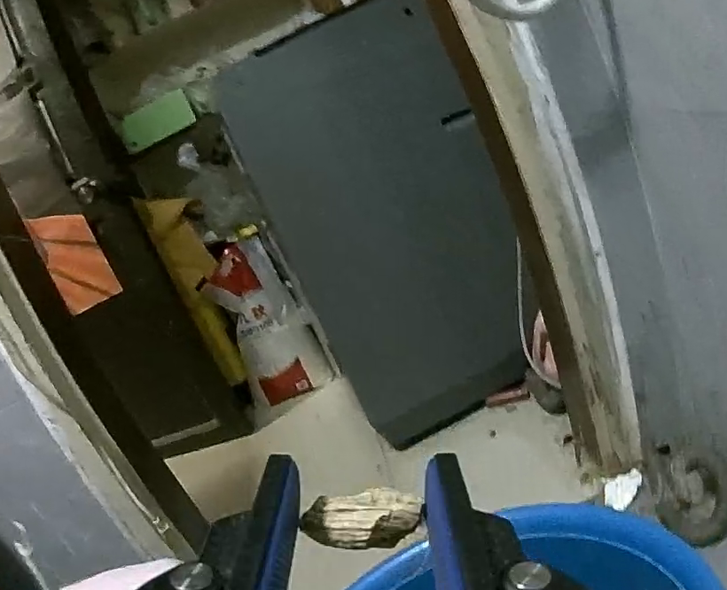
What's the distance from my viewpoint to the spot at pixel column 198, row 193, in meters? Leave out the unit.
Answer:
1.576
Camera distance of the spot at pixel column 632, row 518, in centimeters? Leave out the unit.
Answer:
27.1
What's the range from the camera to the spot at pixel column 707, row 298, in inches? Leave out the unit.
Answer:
23.8
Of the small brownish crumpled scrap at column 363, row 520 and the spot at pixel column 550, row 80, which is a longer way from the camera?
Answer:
spot at pixel column 550, row 80
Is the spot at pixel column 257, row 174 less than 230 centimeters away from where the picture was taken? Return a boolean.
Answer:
true
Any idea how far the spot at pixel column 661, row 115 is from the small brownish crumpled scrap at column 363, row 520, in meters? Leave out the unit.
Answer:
0.620
